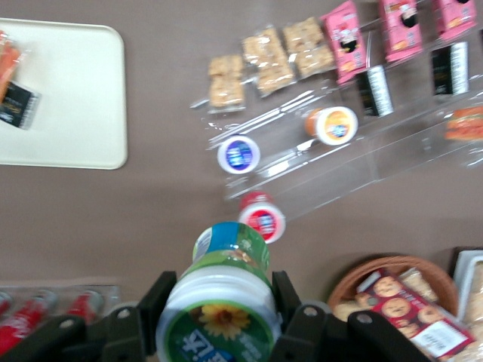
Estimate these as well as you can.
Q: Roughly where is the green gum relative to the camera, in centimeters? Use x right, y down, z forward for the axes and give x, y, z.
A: (-1.0, 4.9, 11.7)
